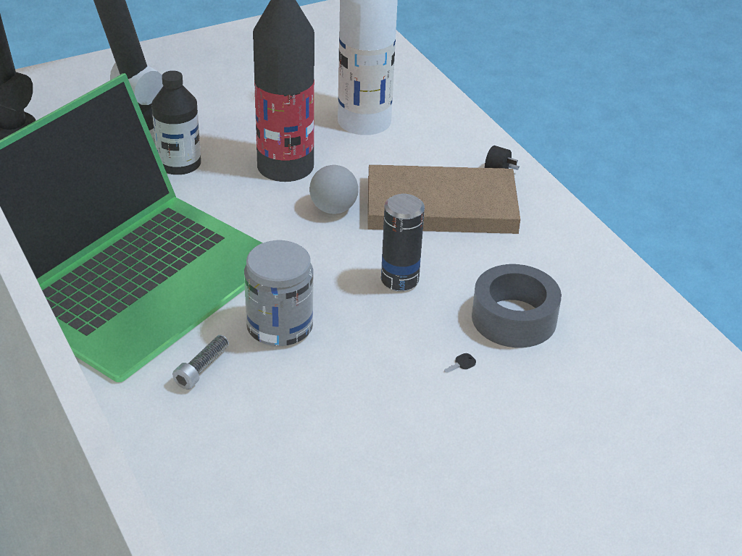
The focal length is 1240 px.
Query: I need to know: is point x=712, y=140 nearer the camera than the bottle at x=176, y=126 is?
Result: No.
Query: Depth to the bolt at x=198, y=363, please.
Result: Approximately 1.55 metres.
Query: Camera distance of the jar at x=279, y=293?
Result: Approximately 1.55 metres.
Query: What is the depth value of point x=91, y=78?
Result: Approximately 2.10 metres.
